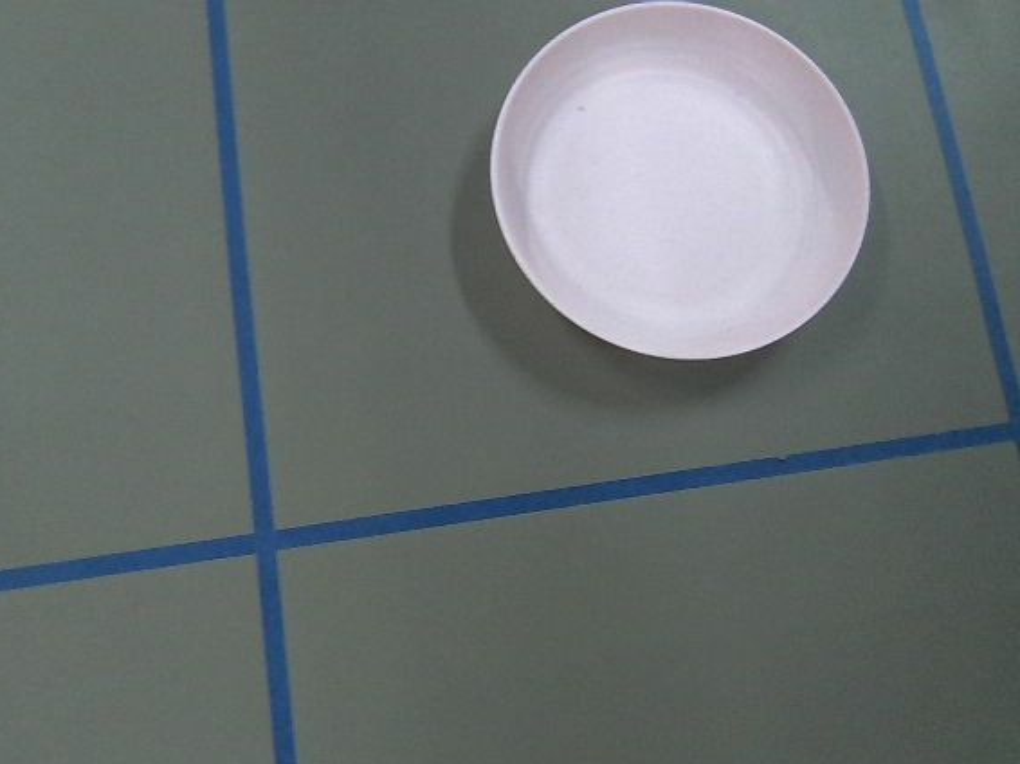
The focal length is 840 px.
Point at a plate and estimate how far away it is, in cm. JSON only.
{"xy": [682, 166], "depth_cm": 46.1}
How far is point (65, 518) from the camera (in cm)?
41.6
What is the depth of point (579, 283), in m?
0.44
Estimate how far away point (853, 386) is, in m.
0.45
